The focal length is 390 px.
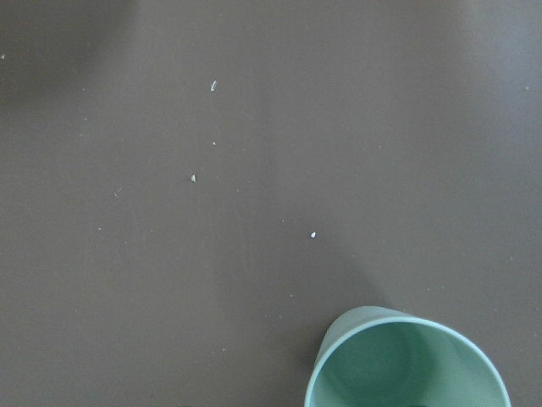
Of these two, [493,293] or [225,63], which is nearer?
[493,293]

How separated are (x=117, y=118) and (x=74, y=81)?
39mm

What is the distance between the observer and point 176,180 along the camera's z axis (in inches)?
9.76

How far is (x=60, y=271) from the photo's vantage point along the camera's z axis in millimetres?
249

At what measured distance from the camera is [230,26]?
0.253 m

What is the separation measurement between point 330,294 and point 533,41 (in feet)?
0.644

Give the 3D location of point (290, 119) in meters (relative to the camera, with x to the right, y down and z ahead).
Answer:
(0.012, -0.053, 0.245)

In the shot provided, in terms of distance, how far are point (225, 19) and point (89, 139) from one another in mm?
117

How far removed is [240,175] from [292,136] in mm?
41

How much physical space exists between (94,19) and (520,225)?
297 millimetres

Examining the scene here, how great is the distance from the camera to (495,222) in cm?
23.1

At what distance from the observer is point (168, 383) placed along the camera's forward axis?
238 millimetres

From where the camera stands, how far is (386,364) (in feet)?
0.751

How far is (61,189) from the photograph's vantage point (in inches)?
9.97

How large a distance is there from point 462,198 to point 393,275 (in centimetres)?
6.2

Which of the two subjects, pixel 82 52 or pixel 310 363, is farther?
pixel 82 52

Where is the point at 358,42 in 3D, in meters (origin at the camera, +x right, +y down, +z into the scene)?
(0.054, -0.102, 0.246)

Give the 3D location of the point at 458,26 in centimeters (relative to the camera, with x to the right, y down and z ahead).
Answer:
(11.5, -11.0, 24.2)

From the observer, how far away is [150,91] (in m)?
0.254

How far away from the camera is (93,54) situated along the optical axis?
259 mm
